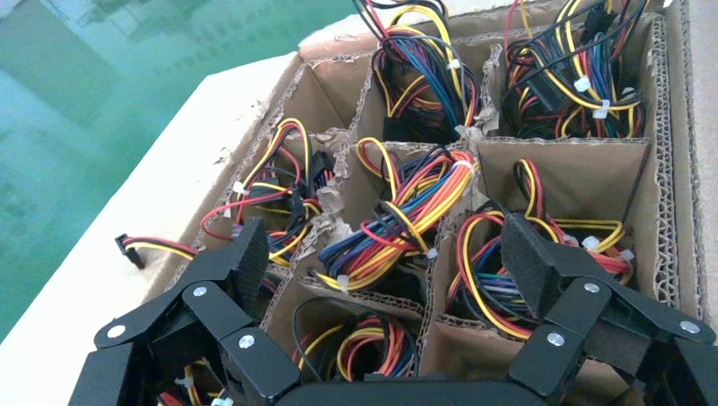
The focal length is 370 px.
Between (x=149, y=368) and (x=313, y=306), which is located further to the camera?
(x=313, y=306)

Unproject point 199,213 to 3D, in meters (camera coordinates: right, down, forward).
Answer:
(-0.109, 0.004, 0.249)

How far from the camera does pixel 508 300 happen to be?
0.153m

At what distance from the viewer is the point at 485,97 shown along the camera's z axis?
0.218m

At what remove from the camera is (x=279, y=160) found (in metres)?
0.273

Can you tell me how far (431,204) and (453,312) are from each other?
2.11 inches

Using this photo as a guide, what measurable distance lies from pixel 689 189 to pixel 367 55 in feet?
0.713

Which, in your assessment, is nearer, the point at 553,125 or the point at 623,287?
the point at 623,287

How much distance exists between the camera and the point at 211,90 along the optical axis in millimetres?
353

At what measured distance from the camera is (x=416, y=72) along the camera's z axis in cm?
26.8

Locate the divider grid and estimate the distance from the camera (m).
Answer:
[542,153], 0.190 m

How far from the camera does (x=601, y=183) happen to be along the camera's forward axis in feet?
0.631

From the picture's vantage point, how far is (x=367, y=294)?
18.2cm

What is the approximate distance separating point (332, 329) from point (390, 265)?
0.200 feet

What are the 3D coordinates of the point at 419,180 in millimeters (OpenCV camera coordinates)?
(27, -12, 167)

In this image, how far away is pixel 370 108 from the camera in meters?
0.267

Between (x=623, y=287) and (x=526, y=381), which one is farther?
(x=623, y=287)

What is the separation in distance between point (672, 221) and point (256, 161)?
24.0cm
